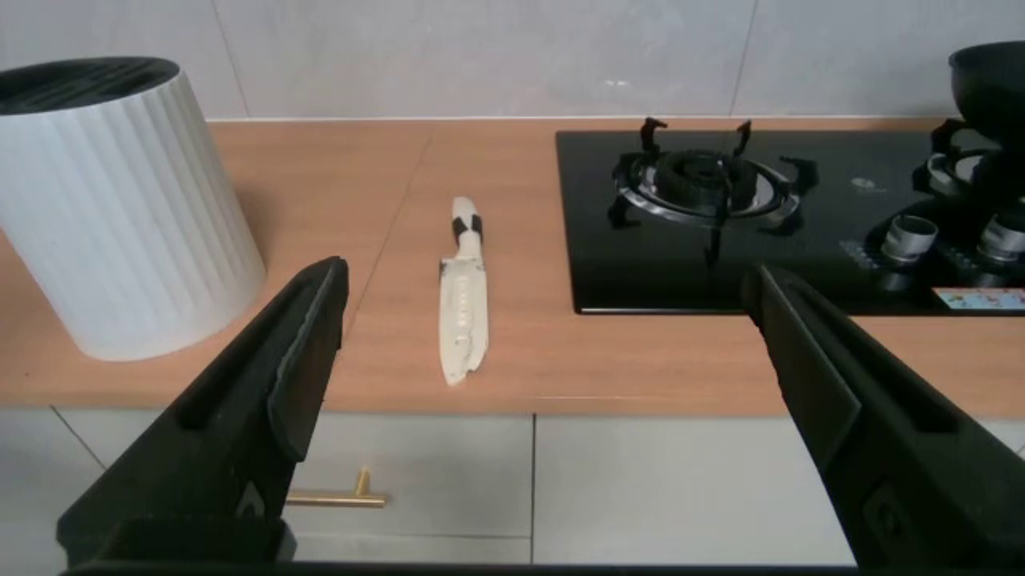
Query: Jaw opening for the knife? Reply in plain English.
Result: My estimate is 41 millimetres.
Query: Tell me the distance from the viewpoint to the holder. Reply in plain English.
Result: About 356 millimetres.
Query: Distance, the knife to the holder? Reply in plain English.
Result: It's about 249 millimetres.
